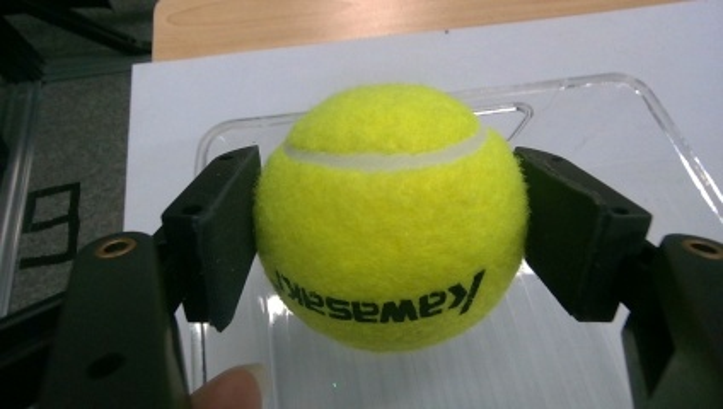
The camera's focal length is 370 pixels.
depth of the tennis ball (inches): 3.1
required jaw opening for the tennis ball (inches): 2.7
